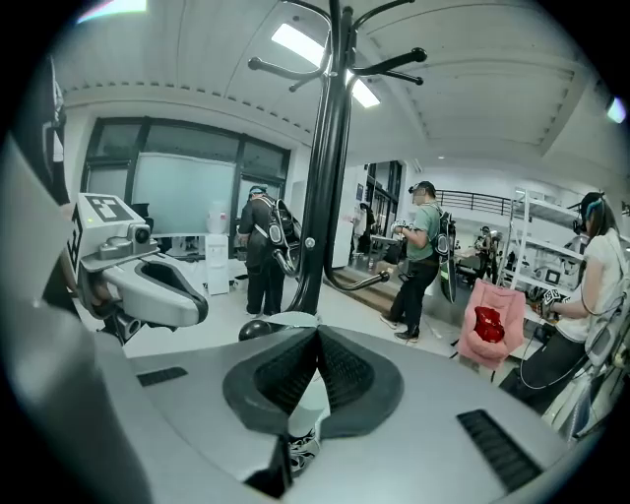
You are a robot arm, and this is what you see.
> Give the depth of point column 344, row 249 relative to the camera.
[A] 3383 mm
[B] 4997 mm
A
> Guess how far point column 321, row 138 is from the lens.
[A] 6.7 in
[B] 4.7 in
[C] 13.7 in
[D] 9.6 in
A
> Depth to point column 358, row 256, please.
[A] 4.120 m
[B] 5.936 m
A
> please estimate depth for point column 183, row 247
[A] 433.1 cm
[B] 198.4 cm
B
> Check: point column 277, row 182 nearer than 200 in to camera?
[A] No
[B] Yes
B
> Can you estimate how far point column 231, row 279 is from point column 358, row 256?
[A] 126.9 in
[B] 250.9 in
A
